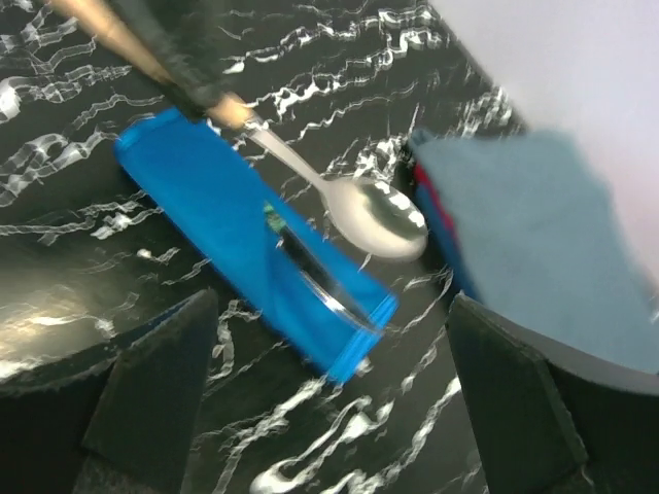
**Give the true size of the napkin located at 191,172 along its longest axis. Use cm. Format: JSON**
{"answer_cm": 25.0}

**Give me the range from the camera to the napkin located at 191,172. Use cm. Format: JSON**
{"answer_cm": 31.4}

